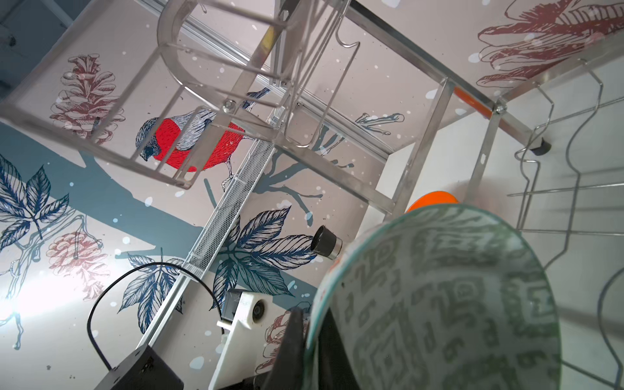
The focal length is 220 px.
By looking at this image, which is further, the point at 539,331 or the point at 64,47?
the point at 64,47

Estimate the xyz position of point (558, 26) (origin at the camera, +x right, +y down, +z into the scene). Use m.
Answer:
(0.335, -0.210, 0.296)

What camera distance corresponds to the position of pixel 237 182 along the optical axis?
59.7cm

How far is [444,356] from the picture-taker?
12.2cm

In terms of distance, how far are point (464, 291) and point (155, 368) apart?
0.938 ft

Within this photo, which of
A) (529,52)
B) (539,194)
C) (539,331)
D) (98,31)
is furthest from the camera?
(98,31)

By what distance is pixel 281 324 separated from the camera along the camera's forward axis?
618mm

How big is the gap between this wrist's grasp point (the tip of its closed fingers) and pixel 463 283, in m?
0.091

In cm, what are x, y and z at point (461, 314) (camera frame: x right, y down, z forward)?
(8.4, 6.4, 12.3)

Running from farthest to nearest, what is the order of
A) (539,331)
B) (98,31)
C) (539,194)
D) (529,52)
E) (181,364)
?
(98,31), (181,364), (529,52), (539,194), (539,331)

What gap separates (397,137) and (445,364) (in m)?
0.616

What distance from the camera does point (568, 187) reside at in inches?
8.84

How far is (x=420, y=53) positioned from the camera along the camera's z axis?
239 millimetres

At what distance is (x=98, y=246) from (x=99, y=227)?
4.4cm

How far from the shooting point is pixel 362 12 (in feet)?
0.752

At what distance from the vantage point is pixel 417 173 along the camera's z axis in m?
0.222

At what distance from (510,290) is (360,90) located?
54.8cm

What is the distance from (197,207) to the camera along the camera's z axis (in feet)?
1.989

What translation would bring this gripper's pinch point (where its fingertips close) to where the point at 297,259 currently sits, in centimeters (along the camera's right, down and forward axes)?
(-4.0, 13.7, 55.5)

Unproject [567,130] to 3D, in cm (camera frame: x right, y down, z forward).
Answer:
(29.5, -6.7, 25.2)

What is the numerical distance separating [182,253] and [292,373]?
63.3cm

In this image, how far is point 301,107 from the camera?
691 mm

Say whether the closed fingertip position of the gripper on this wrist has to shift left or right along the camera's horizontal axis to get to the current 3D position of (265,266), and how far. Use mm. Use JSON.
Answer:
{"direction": "left", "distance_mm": 131}

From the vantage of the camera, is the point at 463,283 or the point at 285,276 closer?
the point at 463,283

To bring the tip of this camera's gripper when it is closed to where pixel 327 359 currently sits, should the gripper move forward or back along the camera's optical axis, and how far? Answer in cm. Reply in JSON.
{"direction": "back", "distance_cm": 2.9}

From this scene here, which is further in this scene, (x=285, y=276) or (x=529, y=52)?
(x=285, y=276)

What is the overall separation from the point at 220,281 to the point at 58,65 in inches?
26.52
